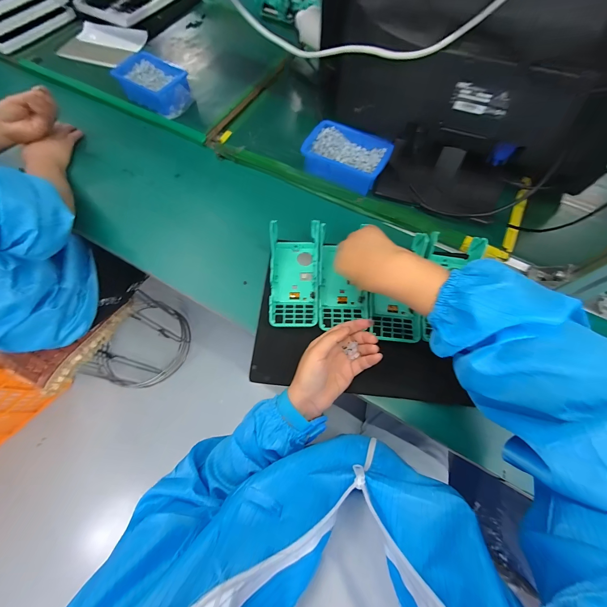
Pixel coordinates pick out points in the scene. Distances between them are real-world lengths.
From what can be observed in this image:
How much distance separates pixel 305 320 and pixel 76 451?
1205 mm

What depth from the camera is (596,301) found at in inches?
16.48

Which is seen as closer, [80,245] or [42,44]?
[80,245]

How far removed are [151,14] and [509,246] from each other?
1064 mm

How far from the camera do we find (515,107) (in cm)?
38.4

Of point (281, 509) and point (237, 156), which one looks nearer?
point (281, 509)

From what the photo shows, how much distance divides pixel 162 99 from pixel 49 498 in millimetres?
1357

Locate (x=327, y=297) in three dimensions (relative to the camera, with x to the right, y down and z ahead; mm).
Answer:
(38, -9, 437)

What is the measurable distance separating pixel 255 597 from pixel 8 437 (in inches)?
56.27

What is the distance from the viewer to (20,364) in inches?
24.54

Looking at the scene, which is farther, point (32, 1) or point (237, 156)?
point (32, 1)

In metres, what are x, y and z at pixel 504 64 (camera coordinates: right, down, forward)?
(0.258, -0.307, 0.350)

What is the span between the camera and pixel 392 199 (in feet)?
1.689

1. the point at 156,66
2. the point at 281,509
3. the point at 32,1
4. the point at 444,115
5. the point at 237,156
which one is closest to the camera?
the point at 281,509

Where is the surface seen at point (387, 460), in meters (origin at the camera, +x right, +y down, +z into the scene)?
(0.104, 0.195, 0.338)

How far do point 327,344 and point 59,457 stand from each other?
1.276 metres

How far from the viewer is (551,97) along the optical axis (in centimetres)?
36.2

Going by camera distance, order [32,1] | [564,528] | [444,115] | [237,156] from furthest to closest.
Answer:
[32,1] → [237,156] → [444,115] → [564,528]

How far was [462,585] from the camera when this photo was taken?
195 mm

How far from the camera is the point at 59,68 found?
69.4cm

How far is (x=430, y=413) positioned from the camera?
0.429 meters

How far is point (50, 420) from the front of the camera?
1.043 meters

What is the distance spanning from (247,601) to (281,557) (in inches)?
1.19
